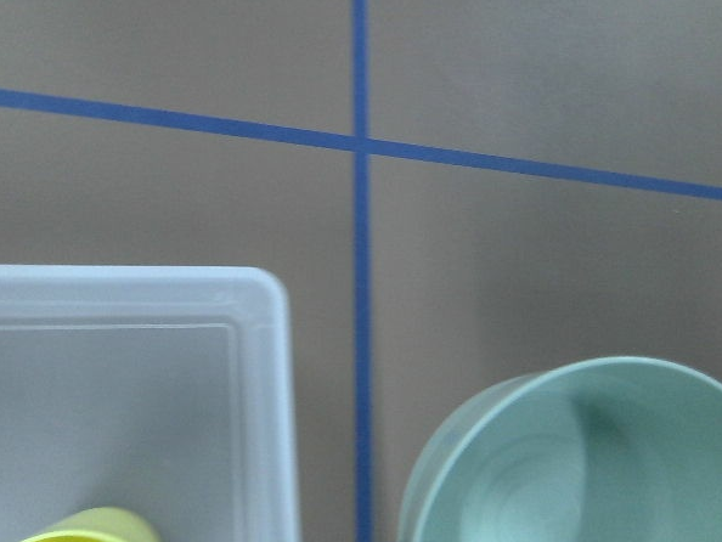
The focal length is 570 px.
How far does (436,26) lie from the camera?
0.38 metres

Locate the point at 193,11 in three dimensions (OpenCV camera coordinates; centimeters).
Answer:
(-9.9, -15.4, 33.6)

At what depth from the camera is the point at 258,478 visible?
1.010 ft

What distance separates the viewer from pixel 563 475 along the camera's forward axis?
0.730 feet

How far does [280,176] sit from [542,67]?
0.21m

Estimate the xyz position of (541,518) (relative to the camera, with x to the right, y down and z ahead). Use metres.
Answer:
(0.071, 0.098, 0.222)

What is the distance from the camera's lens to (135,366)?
11.85 inches

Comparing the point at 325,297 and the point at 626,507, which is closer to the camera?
the point at 626,507

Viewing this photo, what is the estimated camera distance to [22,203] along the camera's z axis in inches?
11.72

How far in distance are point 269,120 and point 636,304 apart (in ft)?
0.91

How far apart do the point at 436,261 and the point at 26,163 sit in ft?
0.78

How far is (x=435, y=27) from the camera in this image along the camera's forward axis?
37.9cm

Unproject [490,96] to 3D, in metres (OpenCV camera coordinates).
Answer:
(0.088, -0.118, 0.383)

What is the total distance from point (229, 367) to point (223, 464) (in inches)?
2.04

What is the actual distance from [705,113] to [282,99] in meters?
0.33

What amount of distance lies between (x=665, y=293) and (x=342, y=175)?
24.5cm

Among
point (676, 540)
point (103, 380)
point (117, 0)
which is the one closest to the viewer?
point (676, 540)

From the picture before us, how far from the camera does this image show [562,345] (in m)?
0.37

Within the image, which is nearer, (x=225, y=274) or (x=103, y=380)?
(x=225, y=274)

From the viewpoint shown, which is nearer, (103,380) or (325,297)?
(103,380)

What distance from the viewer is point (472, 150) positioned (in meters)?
0.37

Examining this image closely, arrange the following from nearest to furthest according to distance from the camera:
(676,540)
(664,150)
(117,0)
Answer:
(676,540)
(117,0)
(664,150)

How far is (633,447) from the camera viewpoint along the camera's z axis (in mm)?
216
